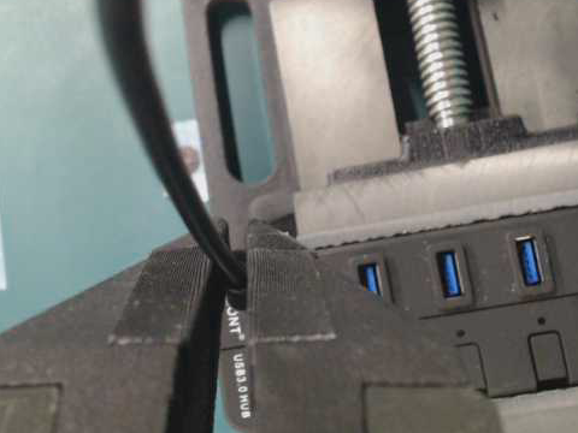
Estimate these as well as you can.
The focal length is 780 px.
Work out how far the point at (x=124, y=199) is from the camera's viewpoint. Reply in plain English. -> I'd estimate 276 millimetres.
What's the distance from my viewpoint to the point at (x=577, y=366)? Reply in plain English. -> Around 200 millimetres.
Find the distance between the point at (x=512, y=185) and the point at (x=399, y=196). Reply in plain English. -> Best guess: 30 millimetres.
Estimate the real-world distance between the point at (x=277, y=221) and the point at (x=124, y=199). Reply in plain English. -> About 60 millimetres.
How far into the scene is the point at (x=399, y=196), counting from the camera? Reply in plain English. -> Approximately 213 millimetres.
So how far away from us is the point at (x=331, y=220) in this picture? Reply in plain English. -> The point at (x=331, y=220) sits about 213 millimetres away.
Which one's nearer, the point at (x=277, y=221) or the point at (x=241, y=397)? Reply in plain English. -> The point at (x=241, y=397) is closer to the camera.
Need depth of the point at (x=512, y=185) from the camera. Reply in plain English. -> Approximately 210 millimetres.
